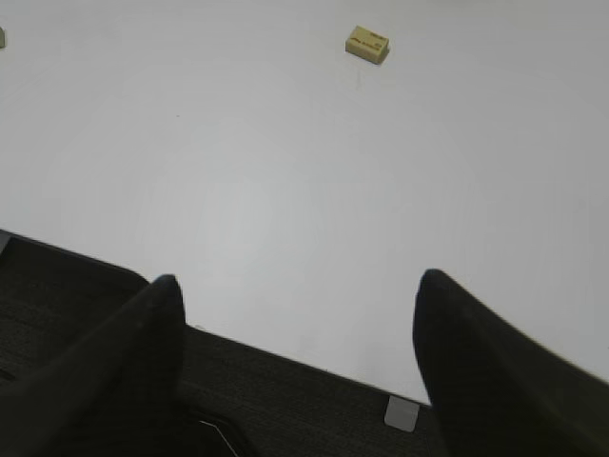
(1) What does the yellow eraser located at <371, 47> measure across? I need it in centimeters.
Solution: Looks like 2.2 cm.
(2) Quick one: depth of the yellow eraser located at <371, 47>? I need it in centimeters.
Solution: 39.3 cm or so.
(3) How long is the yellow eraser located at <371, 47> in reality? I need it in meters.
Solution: 0.035 m.
